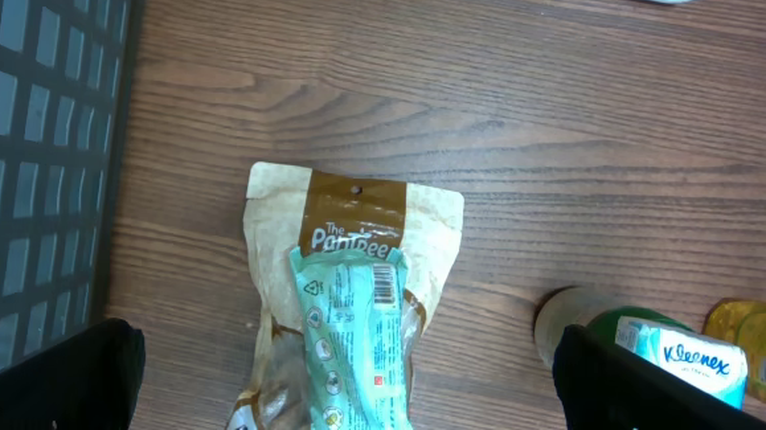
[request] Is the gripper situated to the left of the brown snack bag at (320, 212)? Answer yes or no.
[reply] No
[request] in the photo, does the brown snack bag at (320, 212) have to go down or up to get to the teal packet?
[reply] Down
